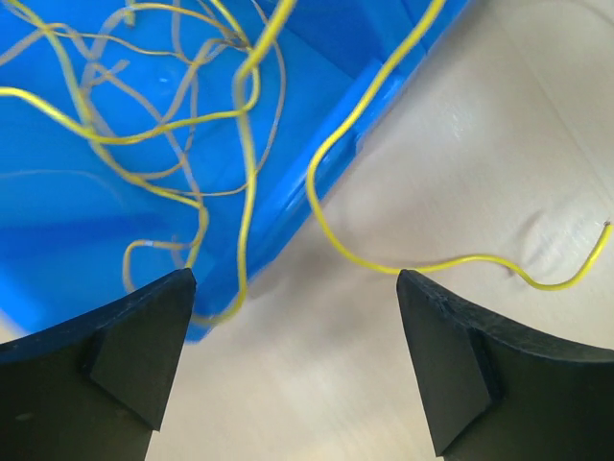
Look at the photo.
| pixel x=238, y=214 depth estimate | 22 cm |
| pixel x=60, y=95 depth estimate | 22 cm |
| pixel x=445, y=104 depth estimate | 19 cm |
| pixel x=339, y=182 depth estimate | 21 cm |
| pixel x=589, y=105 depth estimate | 18 cm |
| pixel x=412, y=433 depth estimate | 21 cm |
